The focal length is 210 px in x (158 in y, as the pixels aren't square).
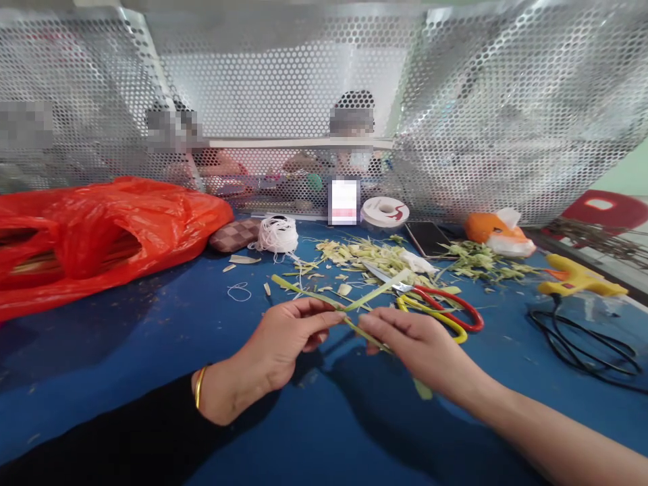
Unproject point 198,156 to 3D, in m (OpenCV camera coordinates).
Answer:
(-0.631, -0.580, 0.980)

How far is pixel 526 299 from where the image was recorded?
15.46 inches

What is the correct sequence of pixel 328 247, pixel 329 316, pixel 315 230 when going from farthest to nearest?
1. pixel 315 230
2. pixel 328 247
3. pixel 329 316

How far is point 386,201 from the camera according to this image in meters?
0.562

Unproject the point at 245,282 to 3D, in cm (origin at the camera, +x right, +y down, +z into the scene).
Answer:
(-14.1, 9.5, 36.2)

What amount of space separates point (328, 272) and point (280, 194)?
40.3 cm

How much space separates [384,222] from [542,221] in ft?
1.533

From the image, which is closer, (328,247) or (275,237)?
(275,237)

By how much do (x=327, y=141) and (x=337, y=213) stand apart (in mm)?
717

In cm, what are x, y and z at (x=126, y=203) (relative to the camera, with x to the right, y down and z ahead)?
(-23.2, -6.1, 21.9)

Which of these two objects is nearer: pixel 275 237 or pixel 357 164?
pixel 275 237

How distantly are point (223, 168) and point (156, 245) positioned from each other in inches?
38.94

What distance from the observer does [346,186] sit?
0.574 meters

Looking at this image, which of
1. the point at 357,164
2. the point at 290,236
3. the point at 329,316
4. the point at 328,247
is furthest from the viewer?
the point at 357,164

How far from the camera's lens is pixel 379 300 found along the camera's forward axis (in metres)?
0.356

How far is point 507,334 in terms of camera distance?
32.2cm

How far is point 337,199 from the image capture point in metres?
0.563

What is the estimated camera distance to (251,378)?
0.557 ft

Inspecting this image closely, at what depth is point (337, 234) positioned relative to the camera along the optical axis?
53.4 centimetres

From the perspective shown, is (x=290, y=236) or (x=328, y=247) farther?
(x=328, y=247)

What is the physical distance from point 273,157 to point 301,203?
62.6 cm

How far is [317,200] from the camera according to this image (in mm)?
637

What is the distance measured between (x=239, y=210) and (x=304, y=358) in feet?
1.826
